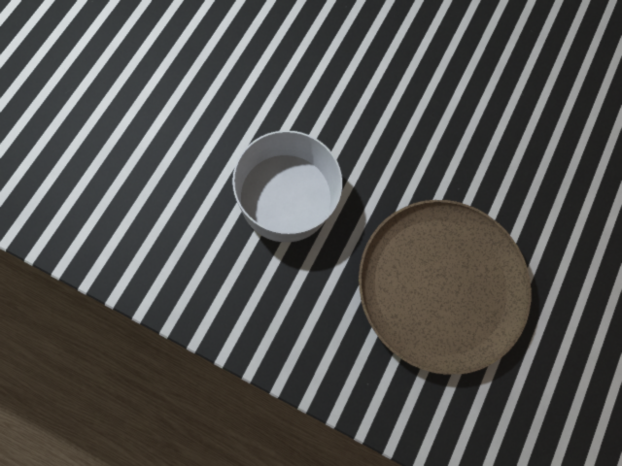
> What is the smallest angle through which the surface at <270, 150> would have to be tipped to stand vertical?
6 deg
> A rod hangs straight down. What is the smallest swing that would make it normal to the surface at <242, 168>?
85 deg
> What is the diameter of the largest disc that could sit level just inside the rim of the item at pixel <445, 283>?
178 millimetres
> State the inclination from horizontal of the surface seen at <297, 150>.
84 deg
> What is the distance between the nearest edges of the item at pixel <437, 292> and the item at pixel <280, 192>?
48 millimetres
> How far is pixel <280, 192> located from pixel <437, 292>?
200 millimetres
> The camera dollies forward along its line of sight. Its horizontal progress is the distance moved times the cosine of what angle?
74 deg
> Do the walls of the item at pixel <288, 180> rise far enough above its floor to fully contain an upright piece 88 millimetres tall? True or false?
False
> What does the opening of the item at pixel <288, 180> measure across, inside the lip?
106 millimetres
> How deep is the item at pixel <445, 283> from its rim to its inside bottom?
15 millimetres
